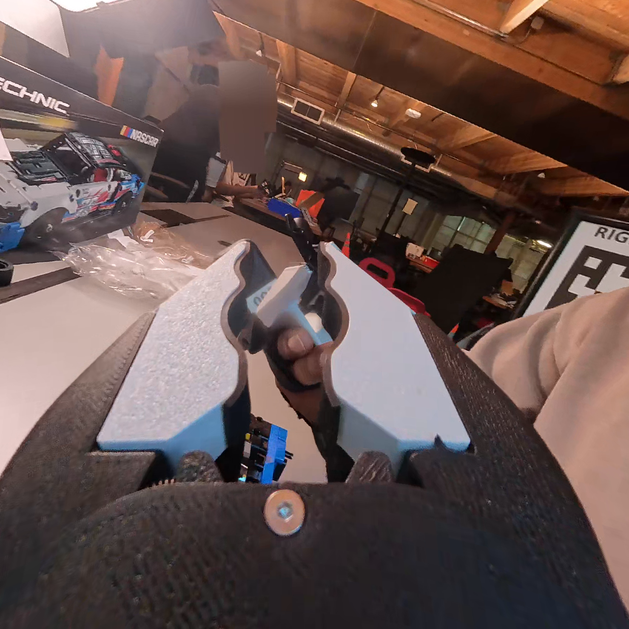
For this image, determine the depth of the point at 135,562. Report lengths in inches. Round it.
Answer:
roughly 2 in
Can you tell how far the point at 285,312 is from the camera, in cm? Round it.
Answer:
roughly 20 cm
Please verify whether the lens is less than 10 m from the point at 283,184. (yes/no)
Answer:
yes
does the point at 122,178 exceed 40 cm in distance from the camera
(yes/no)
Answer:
yes
